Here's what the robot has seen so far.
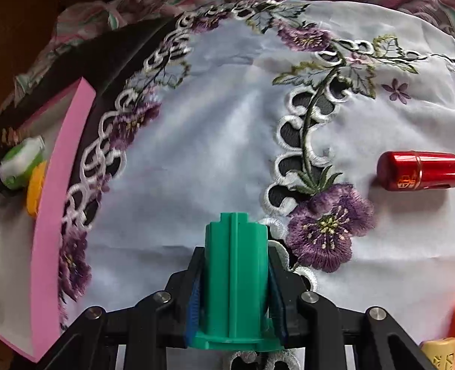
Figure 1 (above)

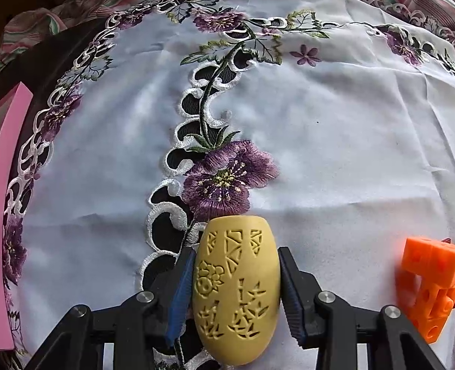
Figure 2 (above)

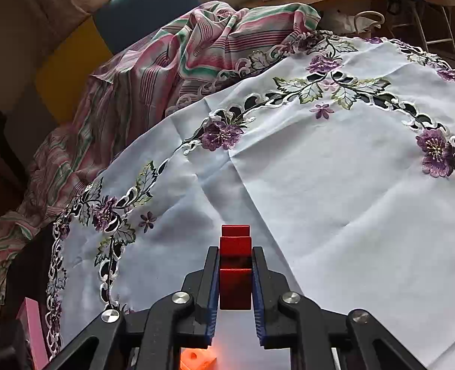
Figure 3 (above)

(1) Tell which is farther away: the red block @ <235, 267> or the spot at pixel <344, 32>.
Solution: The spot at pixel <344, 32>
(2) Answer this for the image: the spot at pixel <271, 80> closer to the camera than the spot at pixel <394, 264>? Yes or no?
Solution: No
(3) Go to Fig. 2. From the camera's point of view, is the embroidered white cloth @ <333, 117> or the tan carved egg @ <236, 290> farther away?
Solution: The embroidered white cloth
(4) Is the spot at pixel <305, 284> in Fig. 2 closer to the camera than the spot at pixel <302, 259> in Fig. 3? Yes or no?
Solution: Yes
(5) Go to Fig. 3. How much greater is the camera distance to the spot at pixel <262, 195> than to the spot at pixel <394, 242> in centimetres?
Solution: Roughly 8.5 cm
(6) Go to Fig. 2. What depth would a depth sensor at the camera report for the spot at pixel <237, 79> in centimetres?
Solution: Roughly 17.6 cm
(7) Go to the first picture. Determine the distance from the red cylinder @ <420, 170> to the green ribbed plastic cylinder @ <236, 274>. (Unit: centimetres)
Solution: Roughly 12.6 cm
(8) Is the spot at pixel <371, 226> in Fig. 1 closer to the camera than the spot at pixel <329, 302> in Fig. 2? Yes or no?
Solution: No
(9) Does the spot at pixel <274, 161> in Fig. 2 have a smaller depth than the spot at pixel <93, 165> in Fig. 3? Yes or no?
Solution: Yes
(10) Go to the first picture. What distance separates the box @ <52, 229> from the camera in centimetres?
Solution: Roughly 15.2 cm
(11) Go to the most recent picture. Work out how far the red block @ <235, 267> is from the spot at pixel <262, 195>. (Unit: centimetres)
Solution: Roughly 13.5 cm
